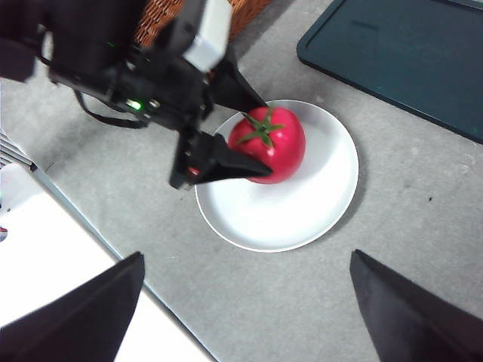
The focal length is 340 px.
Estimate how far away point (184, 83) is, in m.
0.245
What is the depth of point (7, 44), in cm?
21.2
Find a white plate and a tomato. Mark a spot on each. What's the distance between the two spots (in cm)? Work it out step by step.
White plate: pixel (281, 216), depth ≈ 37.1 cm
Tomato: pixel (269, 135), depth ≈ 31.9 cm
Gap across the image ≈ 8.4 cm
Depth gap = 37.1 − 31.9 = 5.2 cm
Straight-line distance = √(gap across the image² + depth gap²) = √(8.4² + 5.2²) = 9.9 cm
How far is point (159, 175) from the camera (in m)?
0.445
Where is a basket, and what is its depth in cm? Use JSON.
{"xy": [160, 11], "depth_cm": 55.1}
